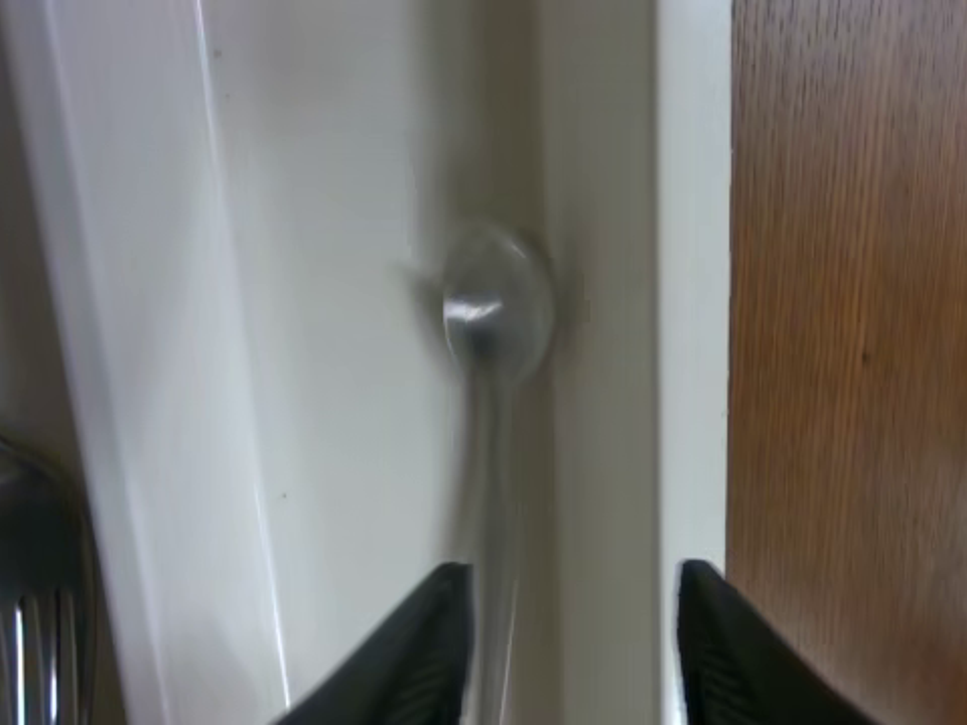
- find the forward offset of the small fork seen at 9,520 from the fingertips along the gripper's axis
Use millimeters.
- 37 millimeters
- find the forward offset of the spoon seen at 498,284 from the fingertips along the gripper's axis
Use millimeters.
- 80 millimeters
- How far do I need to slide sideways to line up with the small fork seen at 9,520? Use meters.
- 0.119 meters to the left
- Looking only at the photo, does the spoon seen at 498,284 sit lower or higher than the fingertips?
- higher
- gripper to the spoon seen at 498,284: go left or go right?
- left
